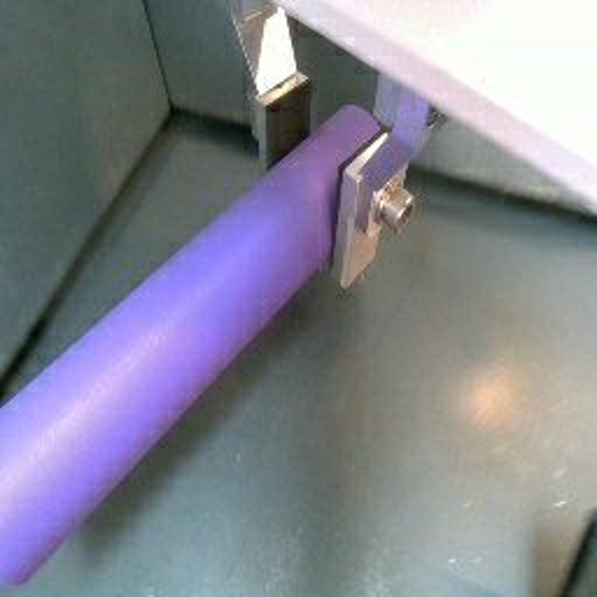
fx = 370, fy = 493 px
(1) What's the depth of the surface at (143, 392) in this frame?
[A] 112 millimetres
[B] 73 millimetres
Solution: A
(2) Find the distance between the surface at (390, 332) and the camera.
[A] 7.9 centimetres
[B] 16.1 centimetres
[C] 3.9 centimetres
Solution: B
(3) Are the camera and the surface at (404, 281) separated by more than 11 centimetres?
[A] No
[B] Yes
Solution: B
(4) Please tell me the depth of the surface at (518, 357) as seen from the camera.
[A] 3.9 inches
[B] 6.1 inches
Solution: B
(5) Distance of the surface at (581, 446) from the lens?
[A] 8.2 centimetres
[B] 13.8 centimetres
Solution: B
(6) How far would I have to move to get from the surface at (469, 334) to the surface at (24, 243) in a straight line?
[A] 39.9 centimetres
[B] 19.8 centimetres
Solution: B
